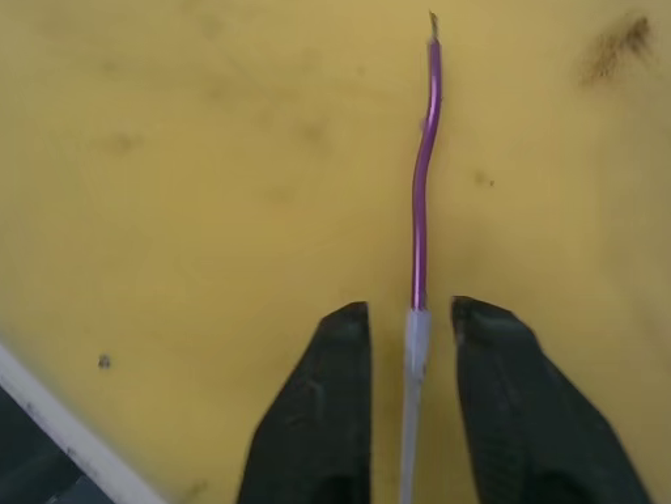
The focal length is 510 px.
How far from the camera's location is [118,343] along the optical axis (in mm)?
122

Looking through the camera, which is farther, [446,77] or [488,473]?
[446,77]

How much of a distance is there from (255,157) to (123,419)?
7.0 cm

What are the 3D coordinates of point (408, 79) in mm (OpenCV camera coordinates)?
(20, -47, 138)

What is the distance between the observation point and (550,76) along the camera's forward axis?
138mm

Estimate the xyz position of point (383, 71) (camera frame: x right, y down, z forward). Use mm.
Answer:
(13, -49, 139)

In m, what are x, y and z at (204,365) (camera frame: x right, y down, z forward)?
(-0.030, 0.026, 0.119)

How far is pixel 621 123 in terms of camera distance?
13.4 centimetres

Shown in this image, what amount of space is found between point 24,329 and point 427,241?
98 mm

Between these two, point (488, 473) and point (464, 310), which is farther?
point (464, 310)

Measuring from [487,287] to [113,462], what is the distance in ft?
0.31

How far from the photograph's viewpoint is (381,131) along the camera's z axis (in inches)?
5.27

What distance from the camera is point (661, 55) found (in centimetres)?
13.9

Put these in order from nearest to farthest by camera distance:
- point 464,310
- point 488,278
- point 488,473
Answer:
point 488,473 → point 464,310 → point 488,278

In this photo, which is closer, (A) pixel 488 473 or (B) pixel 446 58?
(A) pixel 488 473

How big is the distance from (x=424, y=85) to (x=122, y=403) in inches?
4.30

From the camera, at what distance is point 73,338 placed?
4.84 inches

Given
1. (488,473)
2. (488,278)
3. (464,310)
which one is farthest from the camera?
(488,278)

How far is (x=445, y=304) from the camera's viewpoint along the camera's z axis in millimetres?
118

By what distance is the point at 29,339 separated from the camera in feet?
0.41

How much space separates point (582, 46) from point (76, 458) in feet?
0.55

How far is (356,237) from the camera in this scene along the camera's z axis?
12.5cm
